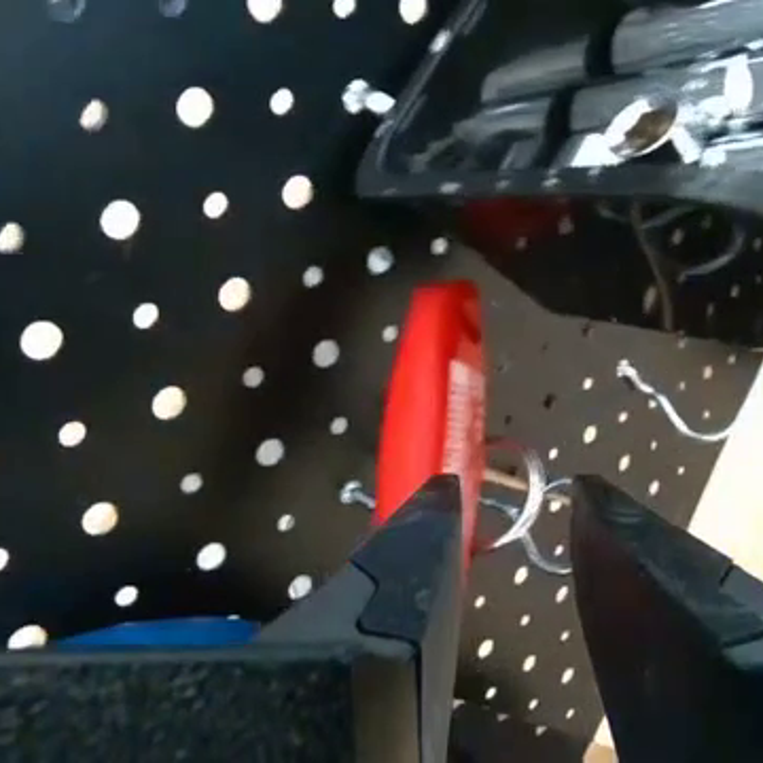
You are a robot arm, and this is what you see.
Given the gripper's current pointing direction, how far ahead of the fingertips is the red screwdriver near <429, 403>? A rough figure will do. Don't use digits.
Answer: two centimetres
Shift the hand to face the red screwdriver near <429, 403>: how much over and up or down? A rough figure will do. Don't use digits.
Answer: left two centimetres / up one centimetre
